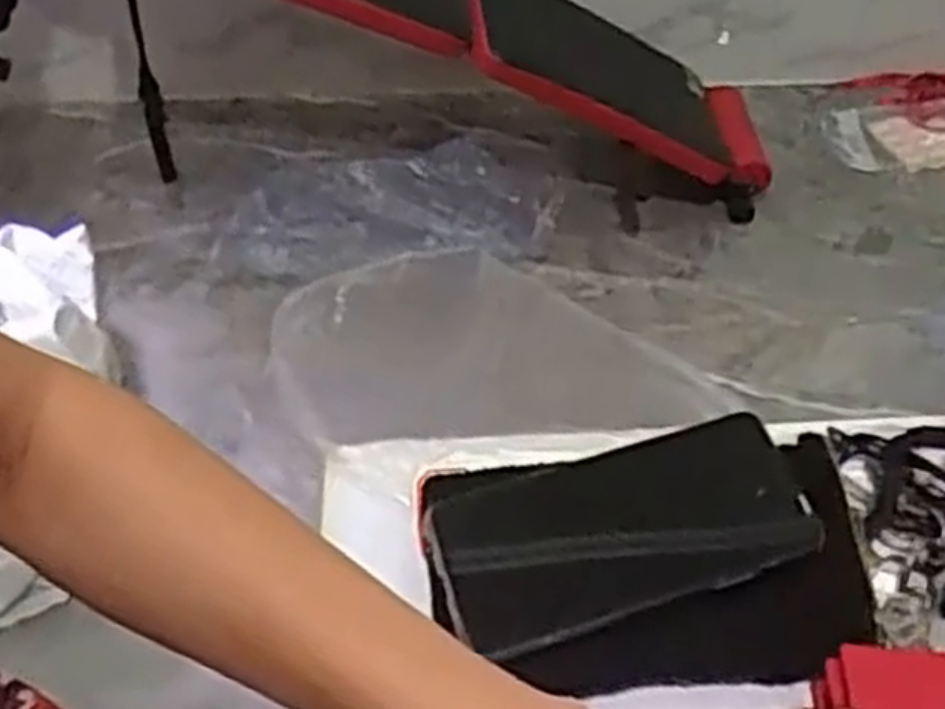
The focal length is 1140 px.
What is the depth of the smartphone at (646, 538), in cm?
52.1
